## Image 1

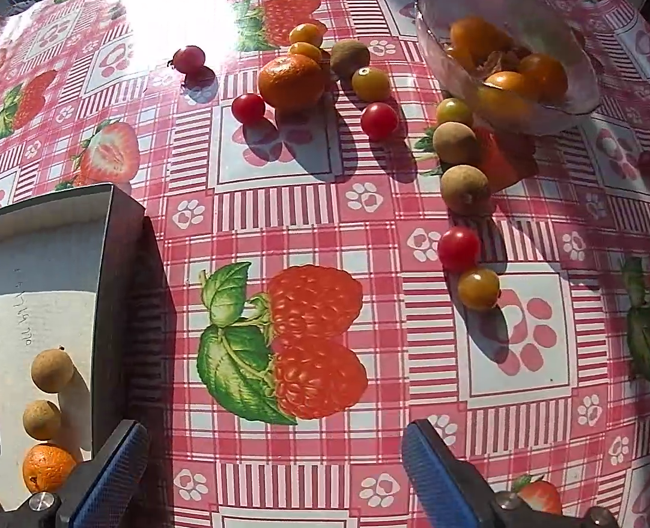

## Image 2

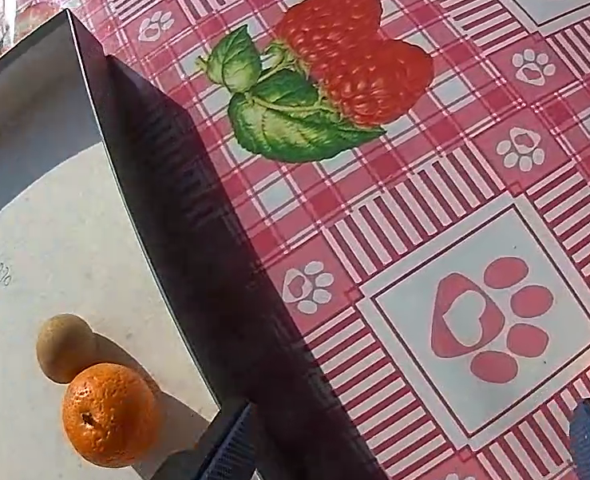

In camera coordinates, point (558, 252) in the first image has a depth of 183 mm.
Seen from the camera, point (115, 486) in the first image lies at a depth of 70 mm.
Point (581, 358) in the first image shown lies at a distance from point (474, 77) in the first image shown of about 159 mm.
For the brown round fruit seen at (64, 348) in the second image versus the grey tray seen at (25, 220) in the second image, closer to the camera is the brown round fruit.
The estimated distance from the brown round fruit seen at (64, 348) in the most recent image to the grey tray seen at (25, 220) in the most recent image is 74 mm.
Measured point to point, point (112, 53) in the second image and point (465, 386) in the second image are 218 mm apart.
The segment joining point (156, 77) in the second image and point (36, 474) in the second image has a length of 182 mm.
